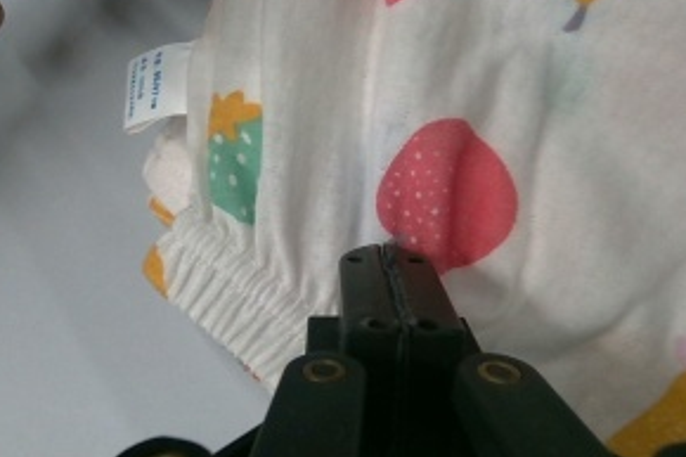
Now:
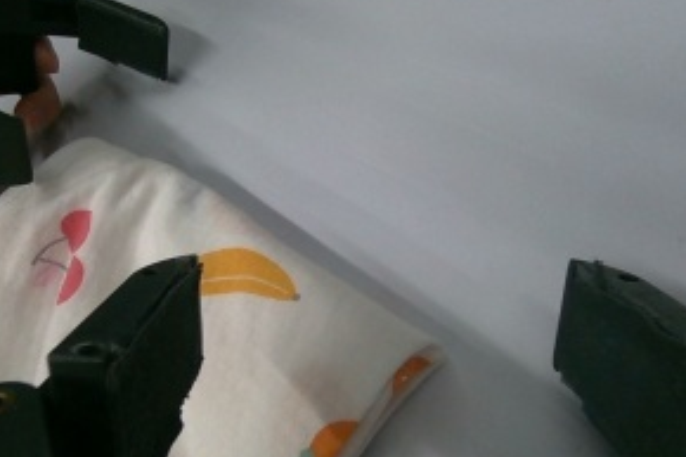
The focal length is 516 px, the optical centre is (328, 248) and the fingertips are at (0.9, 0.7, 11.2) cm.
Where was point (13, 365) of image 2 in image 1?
[339, 98]
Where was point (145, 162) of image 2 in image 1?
out of view
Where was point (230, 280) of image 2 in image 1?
out of view
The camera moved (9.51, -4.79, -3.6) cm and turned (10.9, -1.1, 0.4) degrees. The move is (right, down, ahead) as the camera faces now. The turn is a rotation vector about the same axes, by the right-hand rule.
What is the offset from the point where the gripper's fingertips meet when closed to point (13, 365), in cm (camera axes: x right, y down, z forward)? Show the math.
Match in image 1: (339, 98)
Lens distortion: small
With the camera's turn undone = (339, 98) rotated by (-10.9, 1.1, -0.4) degrees = (348, 200)
Parallax in x = 348 - 13 = 335 px
Pixels from centre = 348 - 328 = 20 px
Depth = (focal length * move right - pixels from centre * move ahead) / parallax = (516 * 9.51 - 20 * (-3.6)) / 335 = (4907.16 - (-72)) / 335 = 4979.16 / 335 = 14.9 cm
Right of the camera = (x - centre x) * depth / focal length = (13 - 328) * 14.9 / 516 = -9.1 cm
Down from the camera = (y - centre y) * depth / focal length = (365 - 248) * 14.9 / 516 = 3.4 cm
Offset = (right, down, depth) - fingertips = (-9.1, 3.4, 14.9) - (0.9, 0.7, 11.2) = (-10.0, 2.7, 3.7) cm
Between the fingers? no
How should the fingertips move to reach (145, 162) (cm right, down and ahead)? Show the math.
Match in image 1: out of view, so can't triangulate
Depth ≈ 16.9 cm
Right of the camera = (x - centre x) * depth / focal length = (145 - 328) * 16.9 / 516 = -6.0 cm
Down from the camera = (y - centre y) * depth / focal length = (162 - 248) * 16.9 / 516 = -2.8 cm
Offset = (right, down, depth) - fingertips = (-6.0, -2.8, 16.9) - (0.9, 0.7, 11.2) = (-6.9, -3.5, 5.7) cm
Between the fingers? no
